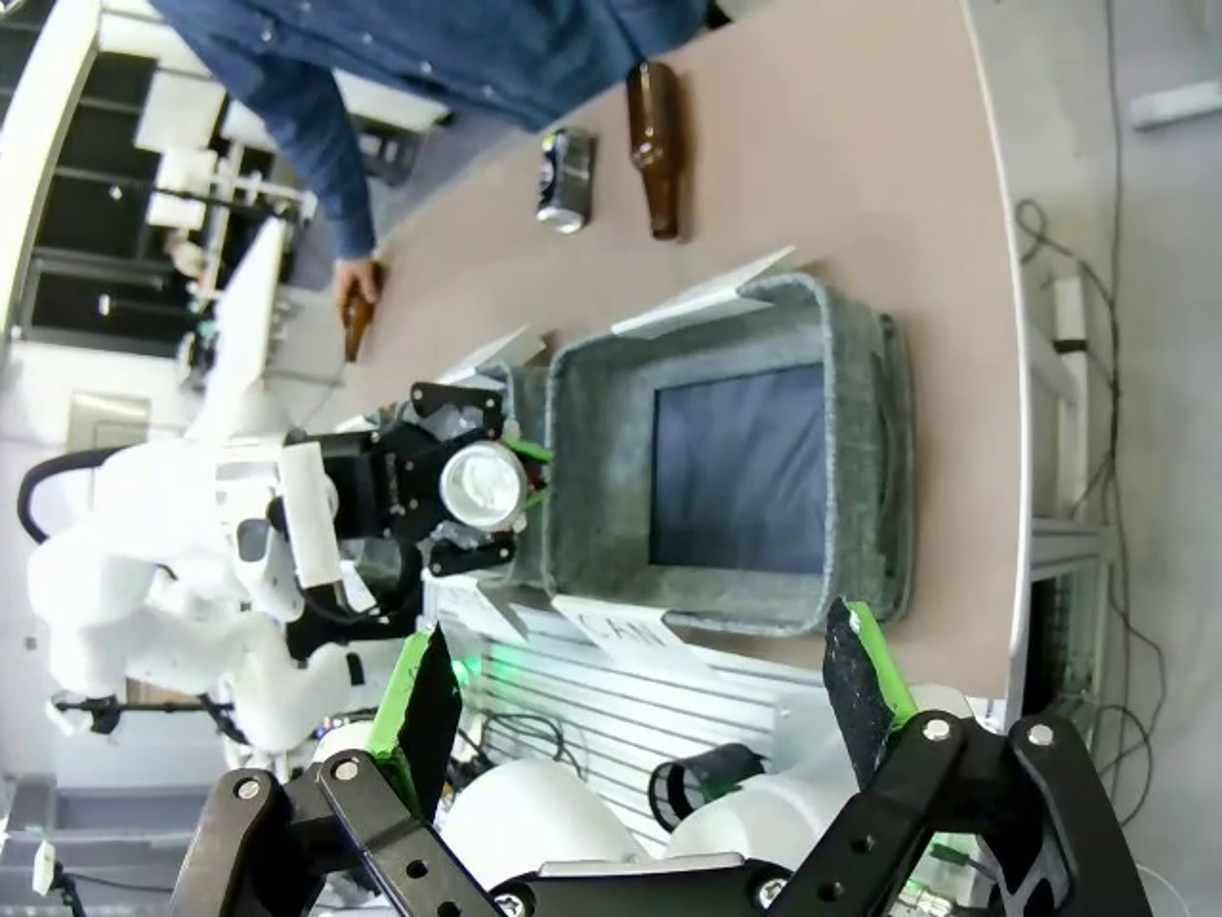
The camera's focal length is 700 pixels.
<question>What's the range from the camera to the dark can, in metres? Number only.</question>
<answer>0.721</answer>
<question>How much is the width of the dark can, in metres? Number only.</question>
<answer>0.058</answer>
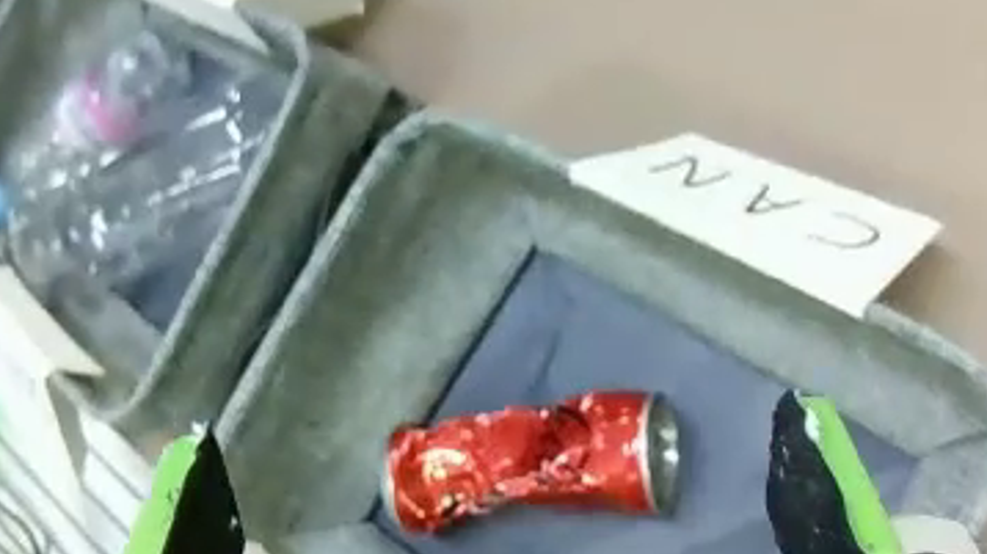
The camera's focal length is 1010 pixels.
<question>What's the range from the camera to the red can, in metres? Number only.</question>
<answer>0.419</answer>
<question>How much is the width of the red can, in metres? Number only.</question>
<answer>0.044</answer>
